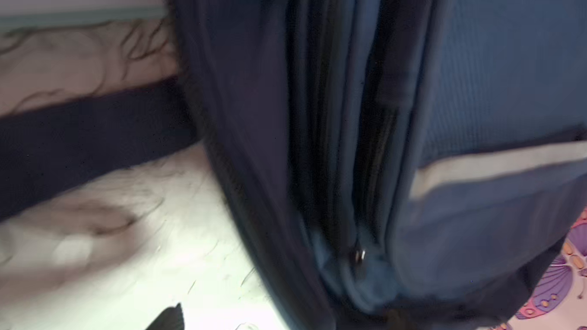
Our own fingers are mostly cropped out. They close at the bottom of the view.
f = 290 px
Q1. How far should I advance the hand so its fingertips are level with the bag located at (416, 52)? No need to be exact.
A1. 2 centimetres

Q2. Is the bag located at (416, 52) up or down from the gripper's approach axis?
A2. up

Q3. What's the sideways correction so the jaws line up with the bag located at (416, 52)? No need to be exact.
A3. 4 centimetres right

